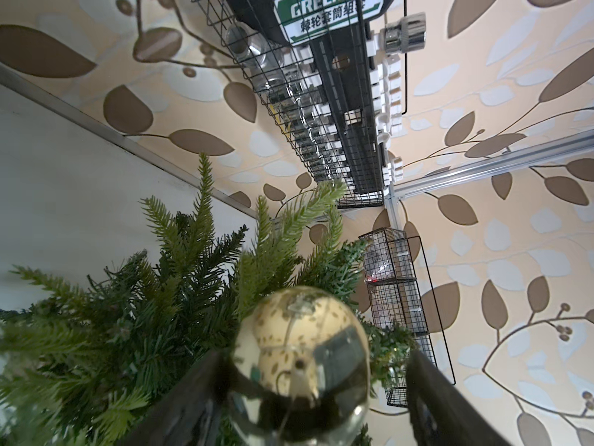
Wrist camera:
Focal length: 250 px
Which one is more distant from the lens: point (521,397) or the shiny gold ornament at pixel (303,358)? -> Point (521,397)
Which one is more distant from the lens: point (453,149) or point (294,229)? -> Point (453,149)
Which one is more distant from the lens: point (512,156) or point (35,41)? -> Point (512,156)
